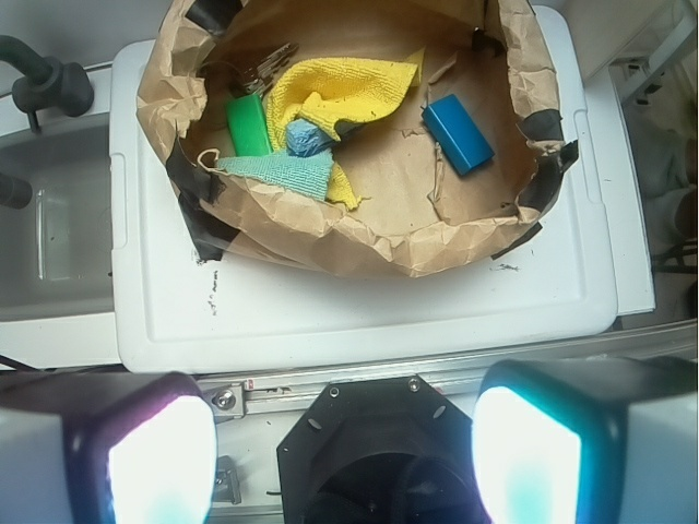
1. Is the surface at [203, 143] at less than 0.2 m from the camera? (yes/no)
no
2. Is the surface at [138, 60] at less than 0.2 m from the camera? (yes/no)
no
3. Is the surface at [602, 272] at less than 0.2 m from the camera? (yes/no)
no
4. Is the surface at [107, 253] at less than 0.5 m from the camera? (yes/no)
yes
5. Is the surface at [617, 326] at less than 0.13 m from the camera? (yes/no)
no
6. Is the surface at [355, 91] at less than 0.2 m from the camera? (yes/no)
no
